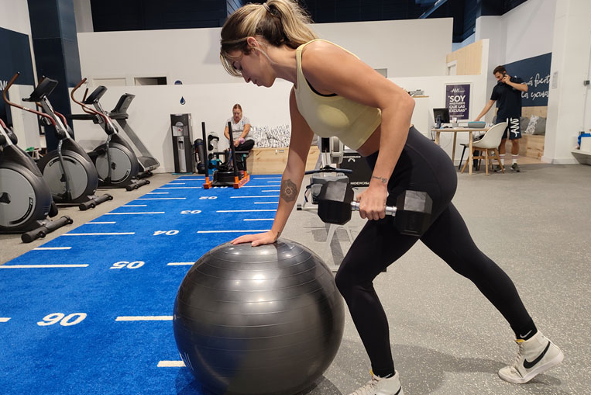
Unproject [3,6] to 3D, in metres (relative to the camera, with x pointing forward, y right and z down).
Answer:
(8.08, -5.56, -3.63)

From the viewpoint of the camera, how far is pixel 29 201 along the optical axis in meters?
4.00

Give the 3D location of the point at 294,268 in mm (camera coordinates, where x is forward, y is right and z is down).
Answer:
(1445, -2, 240)

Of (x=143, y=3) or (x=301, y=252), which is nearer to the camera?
(x=301, y=252)

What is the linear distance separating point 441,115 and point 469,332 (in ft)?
20.2

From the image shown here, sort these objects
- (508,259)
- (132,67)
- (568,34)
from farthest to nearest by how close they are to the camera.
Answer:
(132,67)
(568,34)
(508,259)

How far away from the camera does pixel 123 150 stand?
252 inches

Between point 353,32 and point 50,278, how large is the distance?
9476mm

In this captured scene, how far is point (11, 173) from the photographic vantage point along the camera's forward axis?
391 cm

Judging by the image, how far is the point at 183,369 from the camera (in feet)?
5.88

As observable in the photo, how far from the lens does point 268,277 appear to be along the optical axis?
1387 mm

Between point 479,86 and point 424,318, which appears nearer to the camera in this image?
point 424,318

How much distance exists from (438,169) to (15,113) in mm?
9015

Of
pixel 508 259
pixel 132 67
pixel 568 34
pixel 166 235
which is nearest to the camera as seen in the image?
pixel 508 259

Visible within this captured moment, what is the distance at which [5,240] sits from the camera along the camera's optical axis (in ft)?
13.1

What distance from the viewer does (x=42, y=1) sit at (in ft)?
21.1

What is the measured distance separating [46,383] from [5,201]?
2951 mm

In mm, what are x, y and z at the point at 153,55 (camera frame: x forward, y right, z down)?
(10174, -3398, -3400)

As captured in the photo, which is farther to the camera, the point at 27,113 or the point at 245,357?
the point at 27,113

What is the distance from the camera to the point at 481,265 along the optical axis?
4.72 ft

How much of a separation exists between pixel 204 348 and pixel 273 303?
0.86 ft

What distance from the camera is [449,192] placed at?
4.31 feet

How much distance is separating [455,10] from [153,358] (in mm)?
15451
